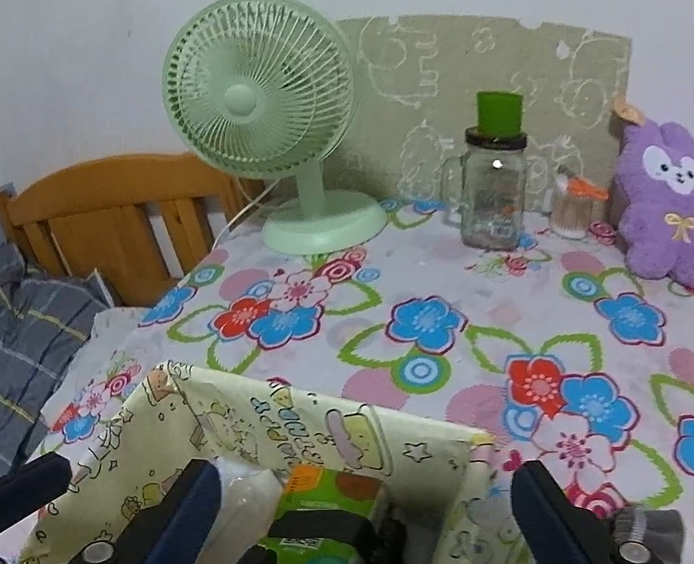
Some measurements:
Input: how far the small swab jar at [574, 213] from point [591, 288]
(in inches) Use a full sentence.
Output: As the crow flies, the small swab jar at [574, 213] to point [591, 288] is 5 inches.
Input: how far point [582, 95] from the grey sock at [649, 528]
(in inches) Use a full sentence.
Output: As the crow flies, point [582, 95] to the grey sock at [649, 528] is 20 inches.
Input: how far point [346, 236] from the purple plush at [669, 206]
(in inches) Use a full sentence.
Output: As the crow flies, point [346, 236] to the purple plush at [669, 206] is 16 inches.
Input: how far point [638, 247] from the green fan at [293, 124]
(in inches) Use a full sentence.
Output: As the crow flies, point [638, 247] to the green fan at [293, 124] is 16 inches.
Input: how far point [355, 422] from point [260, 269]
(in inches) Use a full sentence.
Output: As the crow flies, point [355, 422] to point [260, 269] is 14 inches.
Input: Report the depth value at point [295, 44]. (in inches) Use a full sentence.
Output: The camera is separated from point [295, 44] by 14 inches.
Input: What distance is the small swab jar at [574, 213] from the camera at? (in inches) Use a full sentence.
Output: Relative to the camera, the small swab jar at [574, 213] sits at a depth of 19 inches.
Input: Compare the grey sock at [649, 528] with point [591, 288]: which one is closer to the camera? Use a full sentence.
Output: Of the grey sock at [649, 528] and point [591, 288], the lower depth value goes to the grey sock at [649, 528].
